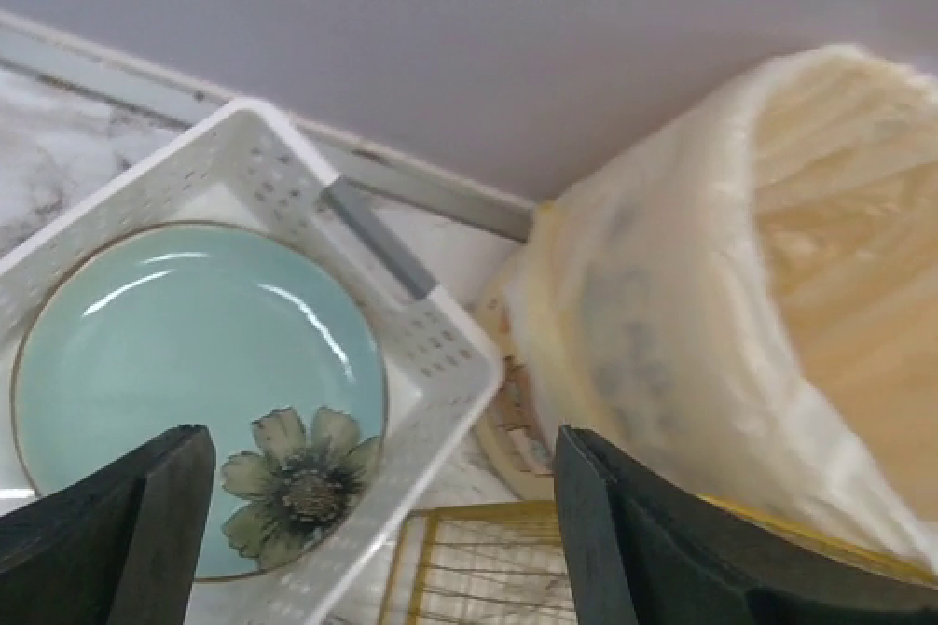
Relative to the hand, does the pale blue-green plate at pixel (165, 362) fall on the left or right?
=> left
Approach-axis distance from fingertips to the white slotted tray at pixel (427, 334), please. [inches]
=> 8.0
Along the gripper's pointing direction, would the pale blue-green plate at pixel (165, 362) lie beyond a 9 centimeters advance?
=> Yes.
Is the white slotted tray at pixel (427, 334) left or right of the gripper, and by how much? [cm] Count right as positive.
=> 1.5
